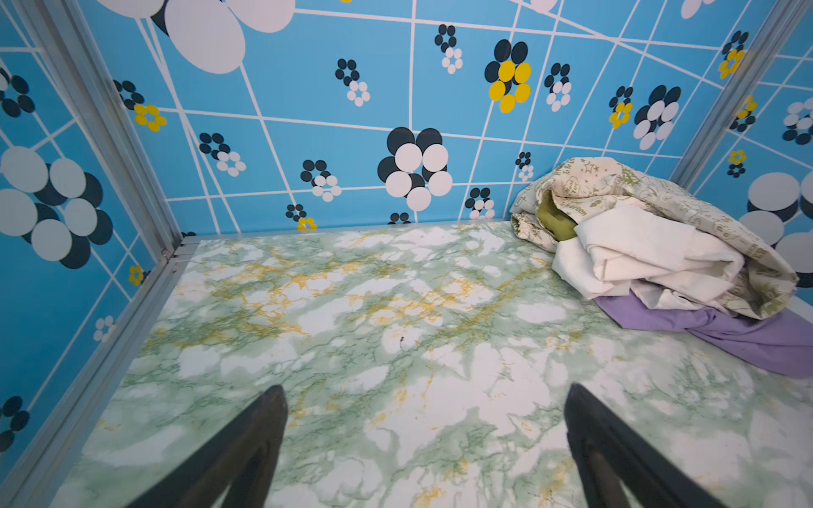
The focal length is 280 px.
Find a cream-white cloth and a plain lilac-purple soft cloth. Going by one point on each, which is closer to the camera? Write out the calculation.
Cream-white cloth: at (628, 246), depth ≈ 48.9 cm
Plain lilac-purple soft cloth: at (758, 341), depth ≈ 41.4 cm
Depths: 41.4 < 48.9
Closer: plain lilac-purple soft cloth
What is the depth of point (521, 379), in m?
0.37
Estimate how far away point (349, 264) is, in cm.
50.6
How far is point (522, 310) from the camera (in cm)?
45.9
